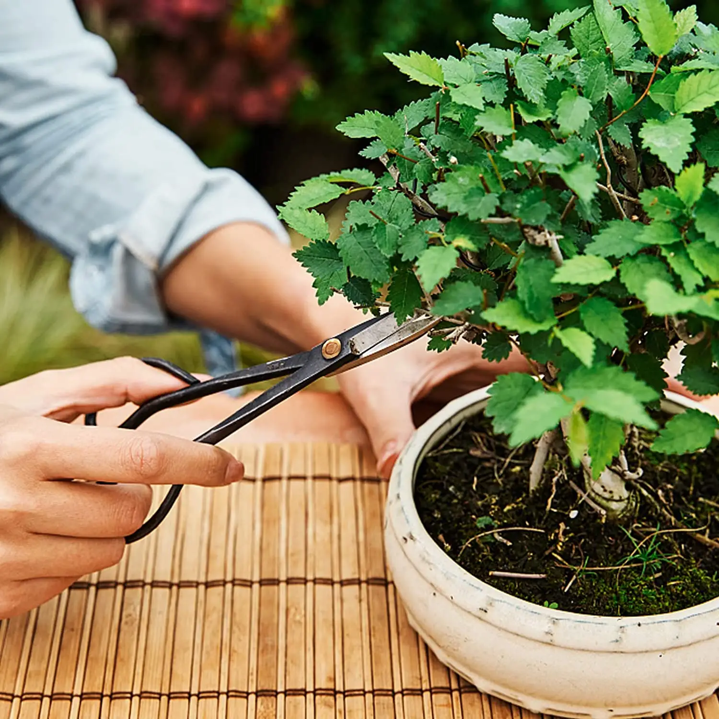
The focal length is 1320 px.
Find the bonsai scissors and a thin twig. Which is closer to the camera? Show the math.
Bonsai scissors: pixel (286, 367), depth ≈ 60.1 cm
Thin twig: pixel (609, 178), depth ≈ 52.3 cm
Comparison: 52.3 < 60.1
Closer: thin twig
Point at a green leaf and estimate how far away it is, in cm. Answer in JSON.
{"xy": [516, 317], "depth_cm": 49.2}
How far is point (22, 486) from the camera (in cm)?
59.3
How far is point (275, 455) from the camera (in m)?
0.724
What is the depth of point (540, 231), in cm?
50.7
